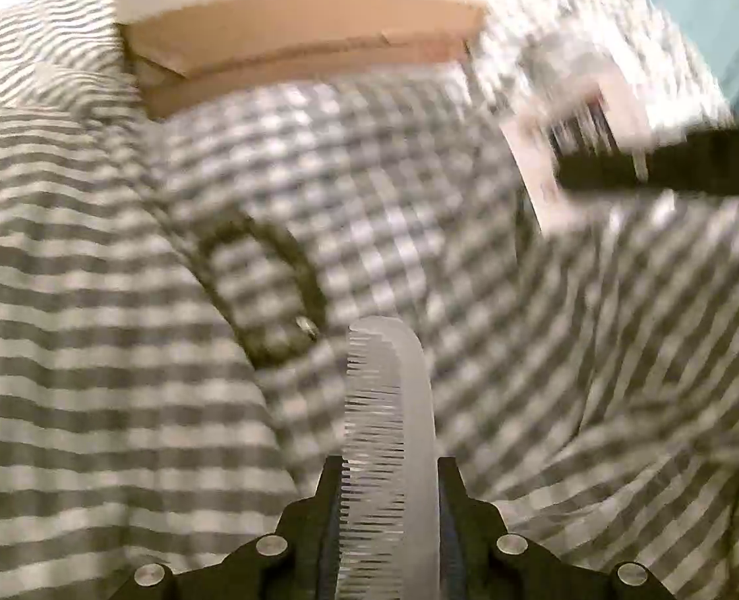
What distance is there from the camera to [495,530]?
7.6cm

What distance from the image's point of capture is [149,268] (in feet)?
0.561

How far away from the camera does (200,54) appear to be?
214 millimetres

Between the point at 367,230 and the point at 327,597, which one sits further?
the point at 367,230

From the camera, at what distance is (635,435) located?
147 mm

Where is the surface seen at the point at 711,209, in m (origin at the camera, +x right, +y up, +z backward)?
(0.175, 0.056, -0.152)

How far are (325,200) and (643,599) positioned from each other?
0.213 meters

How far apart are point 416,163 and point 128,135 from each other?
18.6cm

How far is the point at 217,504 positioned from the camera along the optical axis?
12.9cm

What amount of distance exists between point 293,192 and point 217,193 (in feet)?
0.136

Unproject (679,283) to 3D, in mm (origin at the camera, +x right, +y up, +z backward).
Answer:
(147, 14, -152)

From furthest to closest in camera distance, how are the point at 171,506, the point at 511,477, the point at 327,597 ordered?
the point at 511,477, the point at 171,506, the point at 327,597

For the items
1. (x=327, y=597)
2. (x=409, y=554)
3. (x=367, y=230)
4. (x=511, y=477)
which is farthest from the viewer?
(x=367, y=230)

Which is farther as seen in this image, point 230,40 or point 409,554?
point 230,40

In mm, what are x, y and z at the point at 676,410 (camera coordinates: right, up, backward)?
(137, -45, -139)

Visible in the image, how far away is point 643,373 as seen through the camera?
0.157 m

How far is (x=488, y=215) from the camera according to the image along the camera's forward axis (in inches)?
8.45

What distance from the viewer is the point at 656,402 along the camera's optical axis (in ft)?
0.485

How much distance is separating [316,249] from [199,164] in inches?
3.46

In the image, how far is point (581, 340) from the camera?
0.591ft

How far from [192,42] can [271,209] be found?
135 mm

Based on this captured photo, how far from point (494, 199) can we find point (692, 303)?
12.1cm

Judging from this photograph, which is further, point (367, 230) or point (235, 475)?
point (367, 230)
